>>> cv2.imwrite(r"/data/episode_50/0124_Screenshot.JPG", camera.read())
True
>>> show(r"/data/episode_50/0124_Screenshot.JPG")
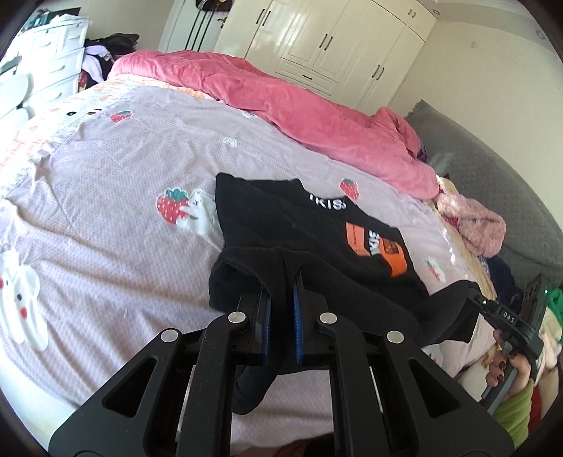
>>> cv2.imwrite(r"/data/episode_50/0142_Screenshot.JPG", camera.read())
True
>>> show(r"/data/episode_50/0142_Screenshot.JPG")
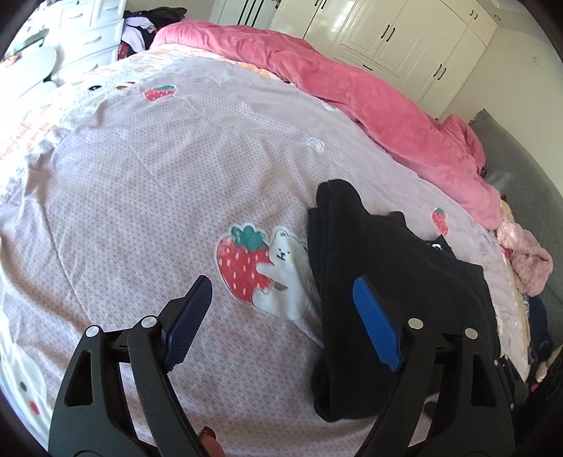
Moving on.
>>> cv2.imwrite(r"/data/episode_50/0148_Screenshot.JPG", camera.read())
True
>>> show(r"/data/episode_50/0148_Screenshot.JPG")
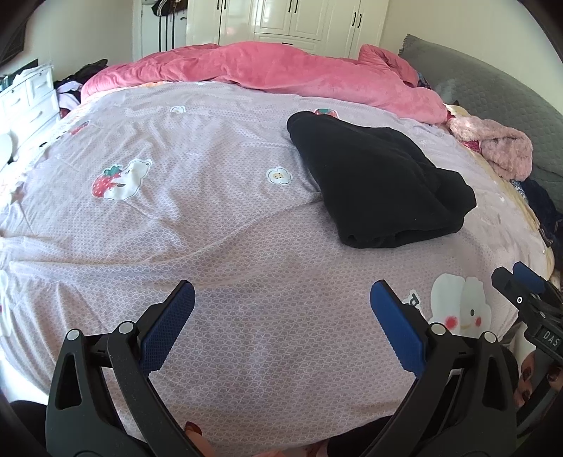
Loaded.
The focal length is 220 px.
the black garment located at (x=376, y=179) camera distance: 8 inches
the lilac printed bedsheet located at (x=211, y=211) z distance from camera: 8 inches
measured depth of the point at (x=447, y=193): 8 inches
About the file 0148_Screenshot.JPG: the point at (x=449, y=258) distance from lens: 8 inches
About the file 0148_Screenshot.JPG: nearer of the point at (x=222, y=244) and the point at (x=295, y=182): the point at (x=222, y=244)
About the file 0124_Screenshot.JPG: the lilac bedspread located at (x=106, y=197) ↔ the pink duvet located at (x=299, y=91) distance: 24 inches
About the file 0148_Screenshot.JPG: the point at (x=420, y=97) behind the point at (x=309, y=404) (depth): 17 inches
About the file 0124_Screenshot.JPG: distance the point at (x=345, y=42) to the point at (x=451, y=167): 75 inches
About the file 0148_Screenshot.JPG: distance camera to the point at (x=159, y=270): 6 inches
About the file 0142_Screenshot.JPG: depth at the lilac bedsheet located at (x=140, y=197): 7 inches
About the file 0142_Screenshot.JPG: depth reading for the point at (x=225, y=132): 10 inches
